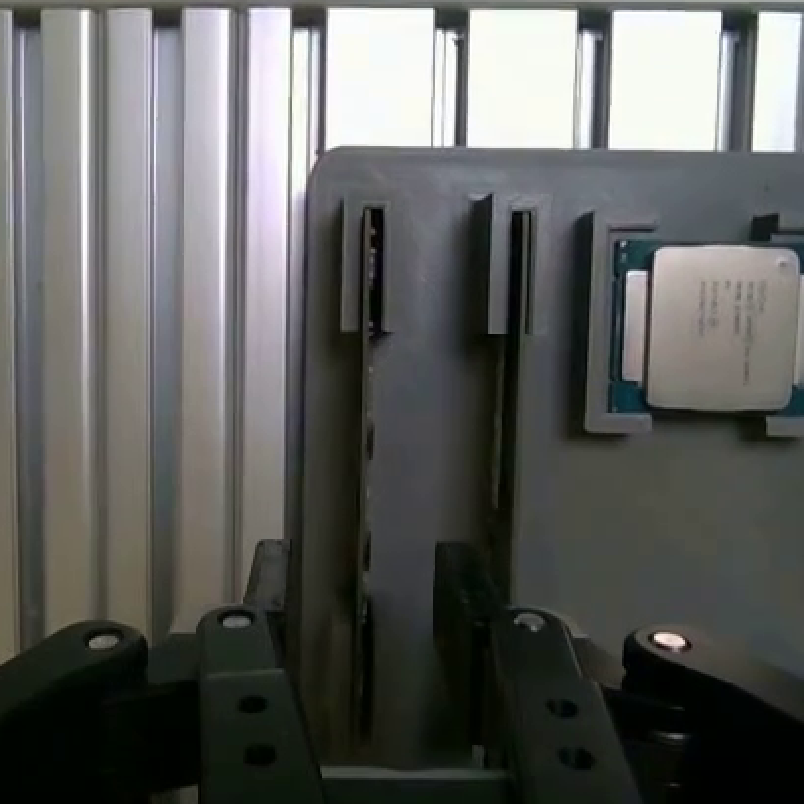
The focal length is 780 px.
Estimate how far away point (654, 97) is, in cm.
21.5
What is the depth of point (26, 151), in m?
0.224
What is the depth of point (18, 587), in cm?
22.9
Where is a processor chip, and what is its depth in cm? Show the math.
Position in the image: (725, 301)
Endpoints: (723, 245), (723, 409)
Size in the image = 409 - 245 = 164 px
Physical size ≈ 4.2 cm
Depth = focal length * physical size / size in the image = 780 * 4.2 / 164 = 20.0 cm
